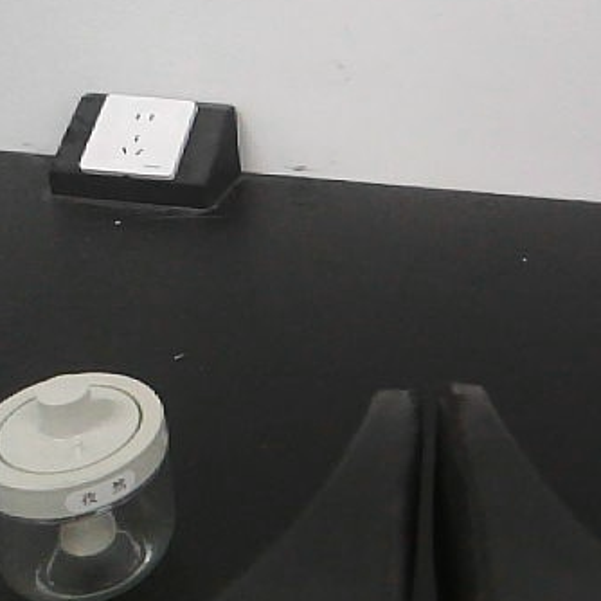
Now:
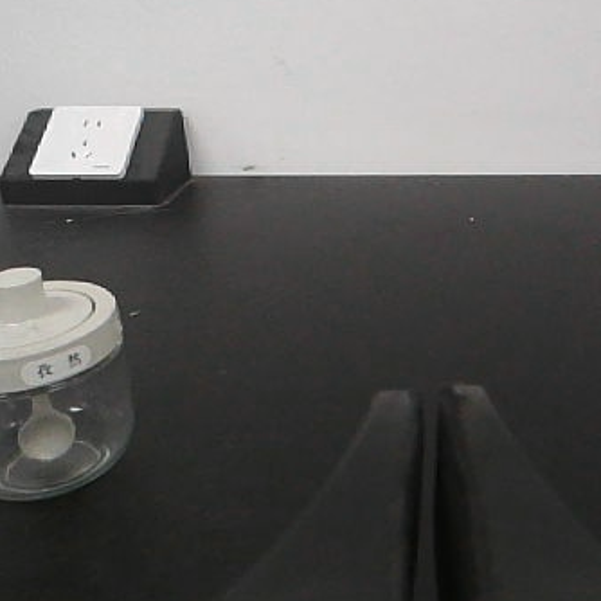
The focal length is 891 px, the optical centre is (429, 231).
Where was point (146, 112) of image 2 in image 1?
[199, 107]
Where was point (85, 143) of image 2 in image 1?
[136, 138]
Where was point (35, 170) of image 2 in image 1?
[85, 163]
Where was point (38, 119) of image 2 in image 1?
[90, 106]
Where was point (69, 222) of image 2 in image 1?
[117, 224]
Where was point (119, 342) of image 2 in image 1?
[163, 454]
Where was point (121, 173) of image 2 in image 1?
[172, 175]
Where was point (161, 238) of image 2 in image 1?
[208, 254]
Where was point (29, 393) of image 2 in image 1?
[73, 517]
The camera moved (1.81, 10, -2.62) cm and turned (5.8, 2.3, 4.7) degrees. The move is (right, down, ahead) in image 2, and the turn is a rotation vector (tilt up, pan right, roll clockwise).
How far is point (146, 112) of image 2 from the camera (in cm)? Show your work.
In image 1: (199, 107)
Lens distortion: small
Corrected for the turn = (199, 107) rotated by (-5.8, -2.3, -4.7) degrees = (157, 218)
Shift in y = 218 - 112 = 106 px
Pixels from centre = 218 - 231 = -13 px
Depth = (focal length * move down - pixels from centre * move ahead) / shift = (891 * 10 - (-13) * (-2.62)) / 106 = (8910 - 34.06) / 106 = 8875.94 / 106 = 83.7 cm
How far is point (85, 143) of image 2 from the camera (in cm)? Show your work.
In image 1: (136, 138)
Lens distortion: small
Corrected for the turn = (136, 138) rotated by (-5.8, -2.3, -4.7) degrees = (94, 254)
Shift in y = 254 - 143 = 111 px
Pixels from centre = 254 - 231 = 23 px
Depth = (focal length * move down - pixels from centre * move ahead) / shift = (891 * 10 - 23 * (-2.62)) / 111 = (8910 - (-60.26)) / 111 = 8970.26 / 111 = 80.8 cm
